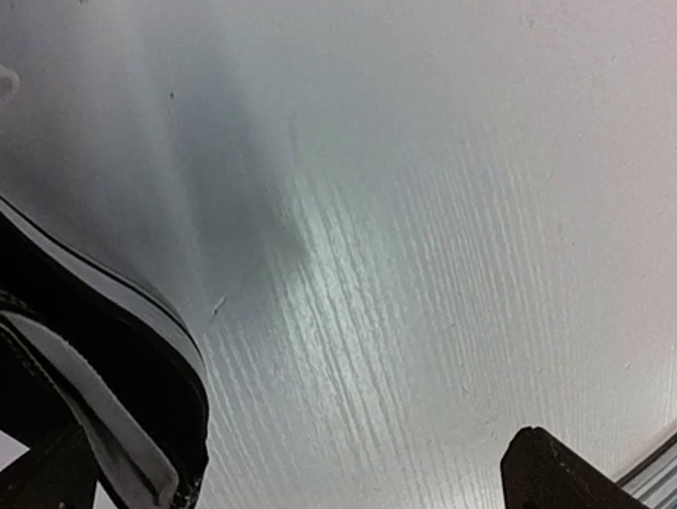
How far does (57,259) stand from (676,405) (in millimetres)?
362

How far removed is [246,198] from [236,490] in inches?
4.79

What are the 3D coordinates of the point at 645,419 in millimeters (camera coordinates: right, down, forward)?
(196, 108, 267)

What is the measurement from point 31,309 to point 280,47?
4.50 inches

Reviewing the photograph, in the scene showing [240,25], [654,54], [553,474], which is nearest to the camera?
[553,474]

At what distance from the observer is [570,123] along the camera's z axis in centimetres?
20.1

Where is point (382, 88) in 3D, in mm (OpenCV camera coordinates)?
(16, -59, 172)

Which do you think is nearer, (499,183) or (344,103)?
(344,103)

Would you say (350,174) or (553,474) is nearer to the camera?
(553,474)

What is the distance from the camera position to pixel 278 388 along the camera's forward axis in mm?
185

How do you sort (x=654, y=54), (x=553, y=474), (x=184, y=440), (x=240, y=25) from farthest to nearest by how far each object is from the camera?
(x=654, y=54), (x=240, y=25), (x=184, y=440), (x=553, y=474)

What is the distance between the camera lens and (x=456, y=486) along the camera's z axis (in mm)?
226

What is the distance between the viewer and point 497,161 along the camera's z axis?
0.632 feet

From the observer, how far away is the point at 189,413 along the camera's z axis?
0.454ft

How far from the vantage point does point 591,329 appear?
23.0 centimetres

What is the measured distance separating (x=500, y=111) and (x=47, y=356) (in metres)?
0.18

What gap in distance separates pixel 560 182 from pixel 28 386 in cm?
21.6

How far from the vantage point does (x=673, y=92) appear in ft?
0.72

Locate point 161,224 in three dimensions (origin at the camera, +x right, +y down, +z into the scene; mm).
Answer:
(-59, -10, 160)

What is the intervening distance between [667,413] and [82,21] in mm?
385

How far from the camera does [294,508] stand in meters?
0.20

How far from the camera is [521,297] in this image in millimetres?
211

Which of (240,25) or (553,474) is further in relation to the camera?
(240,25)
